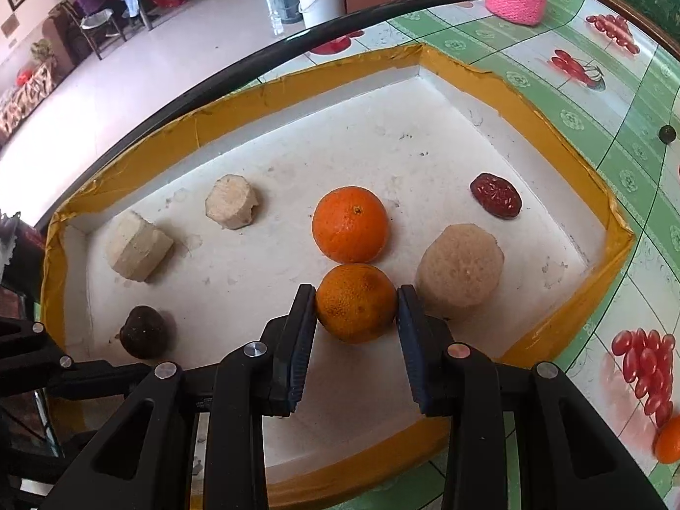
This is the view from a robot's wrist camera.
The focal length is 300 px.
**Question:** To decrease the gap between the dark fruit seen at <145, 331> and the orange seen at <355, 295> by moving only the dark fruit seen at <145, 331>, do I sweep it right or left in the image?
**Answer:** Right

**Question:** A tray lid slides in from the camera's right side. Which is hidden first: the dark fruit seen at <145, 331> or the orange seen at <355, 295>?
**Answer:** The orange

